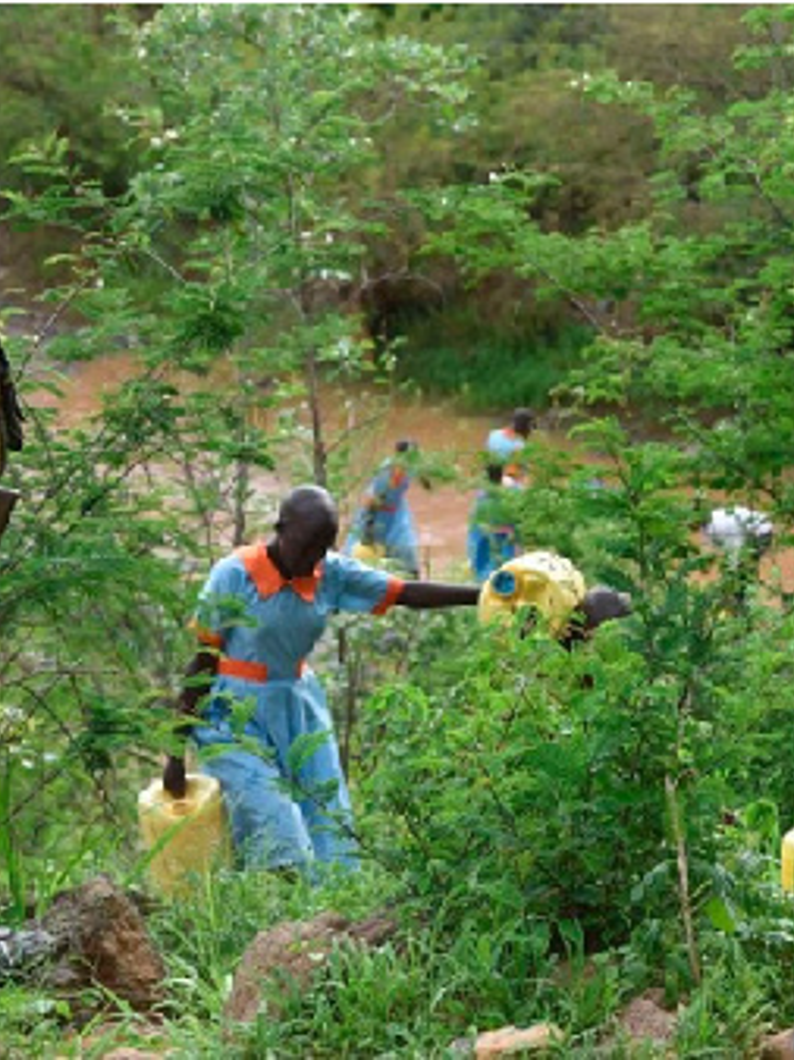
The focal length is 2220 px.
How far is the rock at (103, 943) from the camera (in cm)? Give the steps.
Edge pixels: (109, 878), (109, 992)
Real size ≈ 25.5 cm
Size in pixels = 992 - 878 = 114 px
Depth = focal length · real size / size in pixels = 2220 · 25.5 / 114 = 496.6 cm
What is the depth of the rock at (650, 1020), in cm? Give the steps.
Edge pixels: (616, 1020), (677, 1020)
Real size ≈ 10.7 cm
Size in pixels = 677 - 616 = 61 px
Depth = focal length · real size / size in pixels = 2220 · 10.7 / 61 = 389.4 cm
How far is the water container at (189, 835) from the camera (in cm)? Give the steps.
Edge pixels: (188, 774), (187, 893)
Real size ≈ 35.6 cm
Size in pixels = √((188 - 187)² + (893 - 774)²) = 119 px
Depth = focal length · real size / size in pixels = 2220 · 35.6 / 119 = 664.1 cm
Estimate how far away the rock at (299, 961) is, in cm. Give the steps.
Edge pixels: (222, 1015), (390, 913)
Real size ≈ 37.3 cm
Size in pixels = √((390 - 222)² + (1015 - 913)²) = 197 px
Depth = focal length · real size / size in pixels = 2220 · 37.3 / 197 = 420.3 cm
